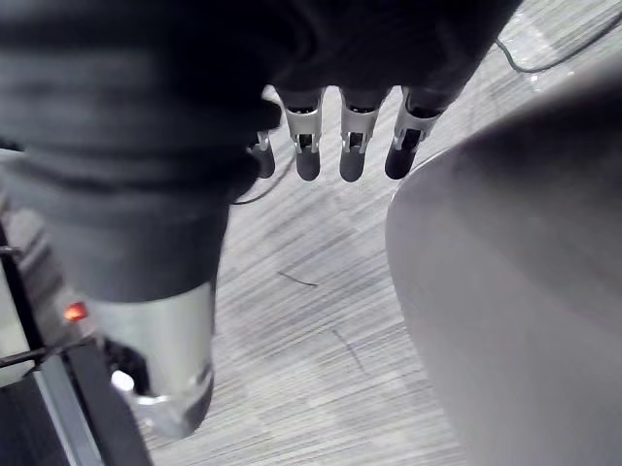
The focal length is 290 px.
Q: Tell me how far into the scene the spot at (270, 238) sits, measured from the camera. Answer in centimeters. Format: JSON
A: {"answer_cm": 70.6}
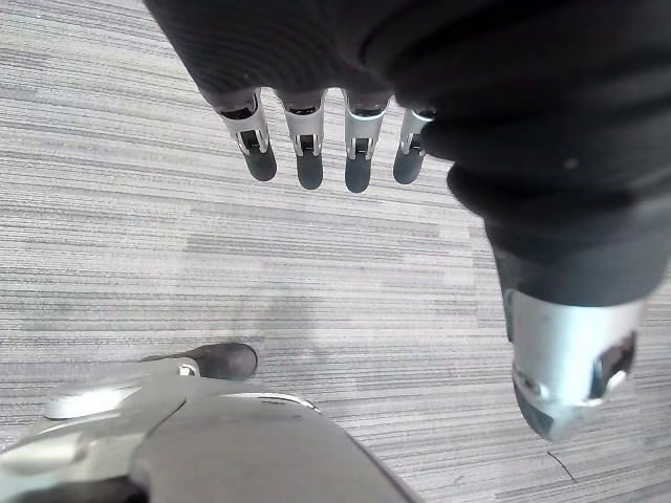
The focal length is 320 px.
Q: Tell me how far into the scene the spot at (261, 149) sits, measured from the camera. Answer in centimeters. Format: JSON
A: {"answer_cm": 15.4}
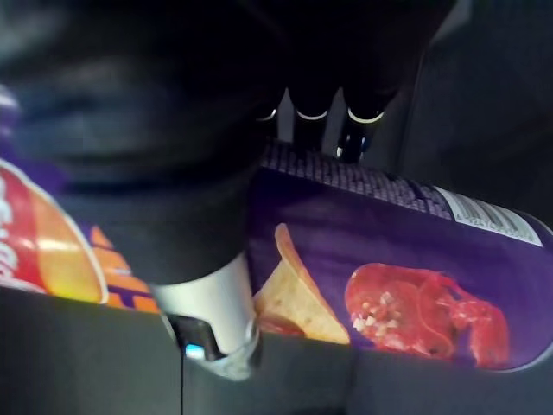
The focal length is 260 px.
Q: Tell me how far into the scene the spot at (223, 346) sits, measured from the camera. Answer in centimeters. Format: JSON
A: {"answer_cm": 7.5}
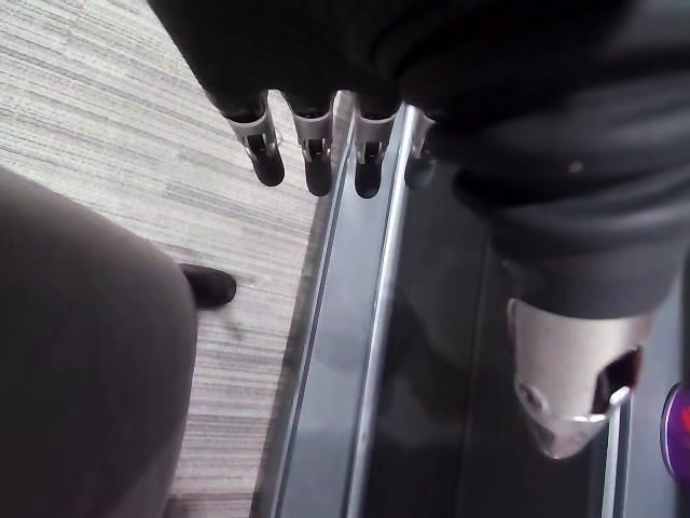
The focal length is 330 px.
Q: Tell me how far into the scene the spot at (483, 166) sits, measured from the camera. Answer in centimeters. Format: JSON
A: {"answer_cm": 6.2}
